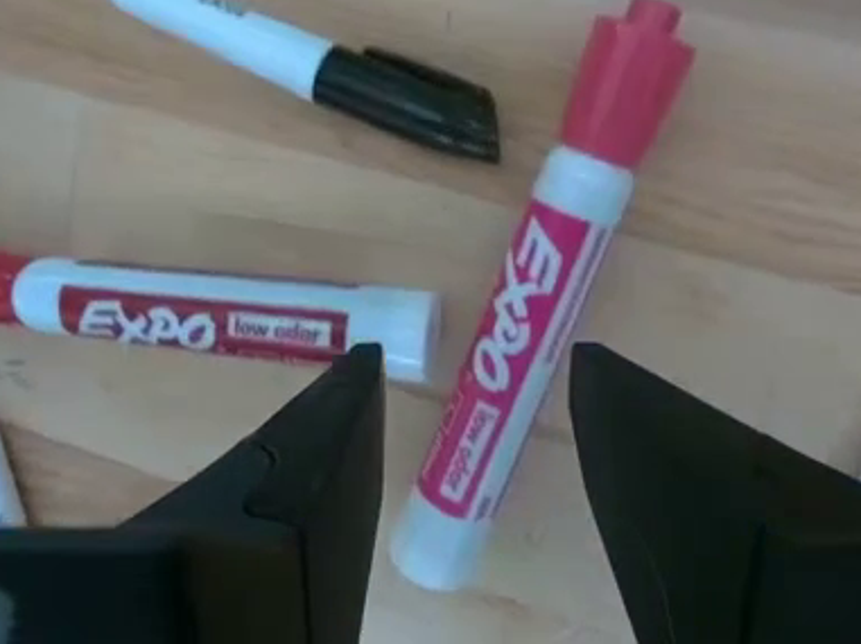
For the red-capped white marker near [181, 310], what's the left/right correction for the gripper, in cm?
That's 5.7 centimeters left.
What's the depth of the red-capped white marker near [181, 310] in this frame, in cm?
About 15.0 centimeters from the camera.
